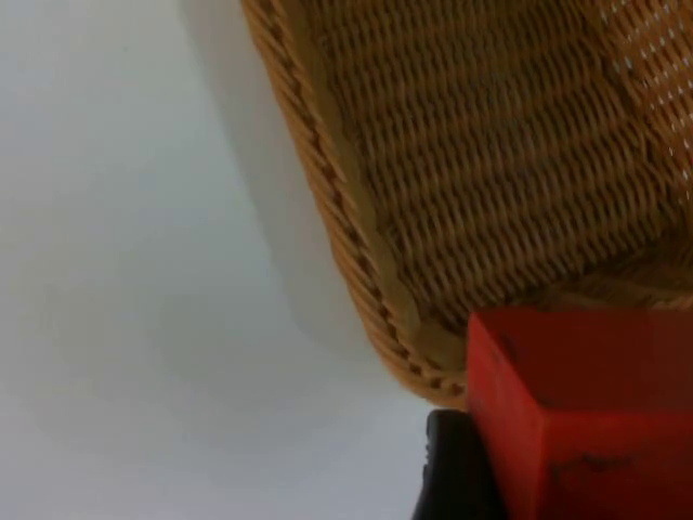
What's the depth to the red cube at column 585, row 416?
7.8 cm
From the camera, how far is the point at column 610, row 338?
9.9 cm
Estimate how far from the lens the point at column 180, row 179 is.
30.4 cm
